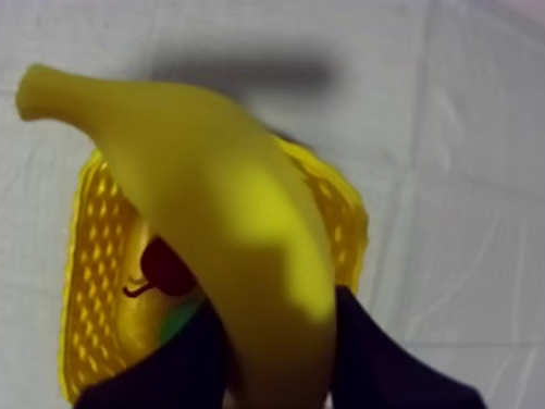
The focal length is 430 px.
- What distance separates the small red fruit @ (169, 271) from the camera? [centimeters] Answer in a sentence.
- It's 29.8 cm away.
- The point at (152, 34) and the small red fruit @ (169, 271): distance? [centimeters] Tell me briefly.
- Somewhere around 19.0 cm.
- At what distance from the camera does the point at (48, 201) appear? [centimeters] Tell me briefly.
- Roughly 31.1 cm.
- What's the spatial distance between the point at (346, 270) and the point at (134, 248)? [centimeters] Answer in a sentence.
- That's roughly 16.2 cm.
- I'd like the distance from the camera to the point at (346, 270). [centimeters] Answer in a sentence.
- I'd estimate 25.6 cm.
